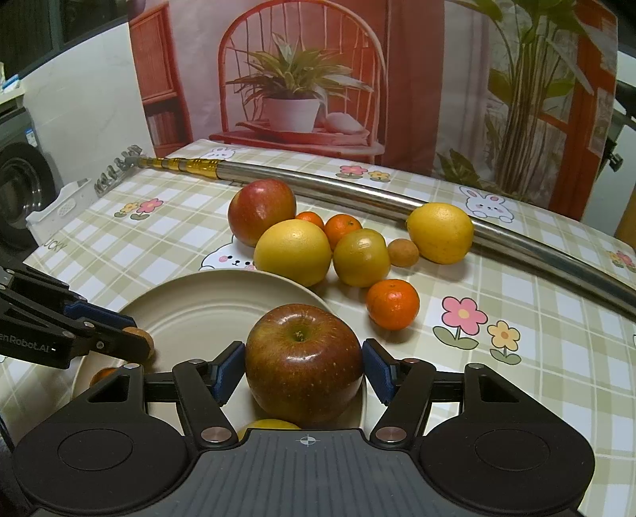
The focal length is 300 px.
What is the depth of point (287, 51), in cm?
49.9
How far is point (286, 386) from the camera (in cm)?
11.5
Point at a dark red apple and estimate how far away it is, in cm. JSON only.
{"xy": [304, 358], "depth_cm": 11.8}
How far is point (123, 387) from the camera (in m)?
0.074
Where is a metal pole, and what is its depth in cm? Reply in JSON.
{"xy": [318, 181], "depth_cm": 33.1}
